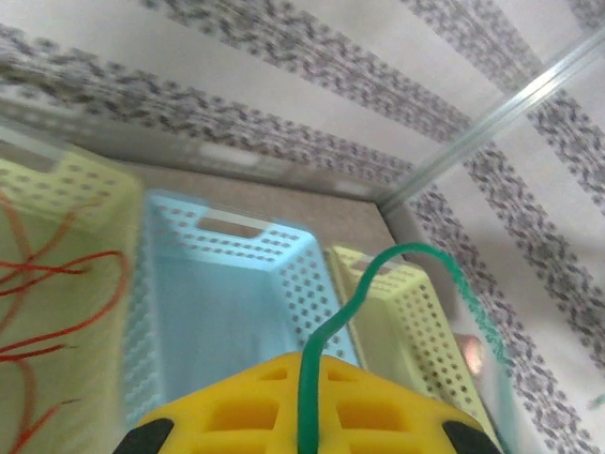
- the spot at (x=90, y=55) distance from viewpoint (cm): 38
- the spot at (x=106, y=88) depth estimate (cm): 42
- the spot at (x=396, y=180) distance from lens (cm): 86
- the spot at (x=107, y=216) camera range (cm): 38
- Euclidean the spot at (x=180, y=395)–the spot at (x=106, y=88) (cm): 30
